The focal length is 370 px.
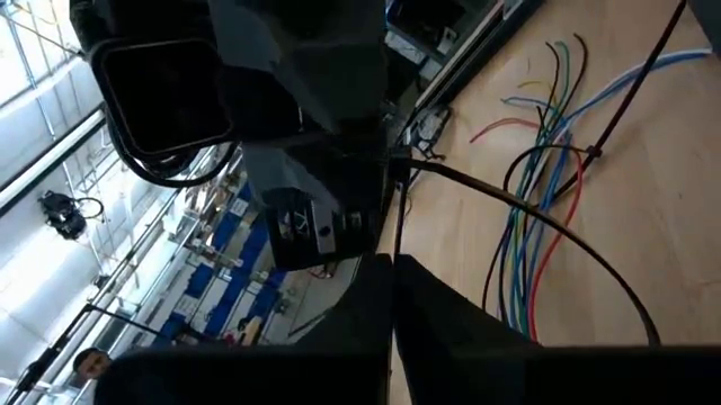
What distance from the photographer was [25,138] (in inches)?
109.32

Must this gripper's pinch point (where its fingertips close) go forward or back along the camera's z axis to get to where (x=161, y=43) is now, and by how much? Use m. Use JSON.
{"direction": "forward", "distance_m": 0.037}

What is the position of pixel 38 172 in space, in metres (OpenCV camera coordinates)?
(-2.341, -0.238, 2.606)

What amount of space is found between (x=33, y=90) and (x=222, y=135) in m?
3.612

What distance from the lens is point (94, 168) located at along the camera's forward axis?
3.575 meters

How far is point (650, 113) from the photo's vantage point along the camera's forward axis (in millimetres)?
218

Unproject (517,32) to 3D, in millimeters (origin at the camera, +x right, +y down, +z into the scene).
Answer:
(203, -228, 474)

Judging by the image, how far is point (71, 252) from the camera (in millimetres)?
3628

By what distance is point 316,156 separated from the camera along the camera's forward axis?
112 mm

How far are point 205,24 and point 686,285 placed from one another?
0.234 m

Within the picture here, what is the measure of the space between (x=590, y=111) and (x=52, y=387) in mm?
4540

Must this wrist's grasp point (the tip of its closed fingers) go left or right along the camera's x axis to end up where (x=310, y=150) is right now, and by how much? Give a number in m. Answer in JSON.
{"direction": "left", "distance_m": 0.027}

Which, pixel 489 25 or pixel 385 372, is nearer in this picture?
pixel 385 372

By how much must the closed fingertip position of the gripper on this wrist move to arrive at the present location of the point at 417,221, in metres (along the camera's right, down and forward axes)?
(0.060, 0.001, 0.363)

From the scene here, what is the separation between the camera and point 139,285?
3.951 meters

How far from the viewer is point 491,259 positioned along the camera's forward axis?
0.950 feet

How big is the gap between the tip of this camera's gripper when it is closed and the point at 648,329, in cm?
13.2

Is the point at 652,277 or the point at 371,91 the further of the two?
the point at 652,277

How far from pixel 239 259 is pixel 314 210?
425.3 cm

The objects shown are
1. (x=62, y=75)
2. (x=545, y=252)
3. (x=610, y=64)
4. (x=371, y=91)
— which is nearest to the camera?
(x=371, y=91)

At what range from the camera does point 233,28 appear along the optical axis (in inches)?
4.66

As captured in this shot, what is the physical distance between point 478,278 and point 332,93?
9.62 inches

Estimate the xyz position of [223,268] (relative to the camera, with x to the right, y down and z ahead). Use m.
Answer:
(-1.564, 0.705, 4.088)

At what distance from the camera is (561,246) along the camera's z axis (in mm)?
230

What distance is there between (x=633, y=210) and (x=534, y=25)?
0.333 metres

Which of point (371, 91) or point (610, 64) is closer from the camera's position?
point (371, 91)

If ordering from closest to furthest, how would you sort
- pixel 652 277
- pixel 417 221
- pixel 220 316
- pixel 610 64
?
pixel 652 277 → pixel 610 64 → pixel 417 221 → pixel 220 316
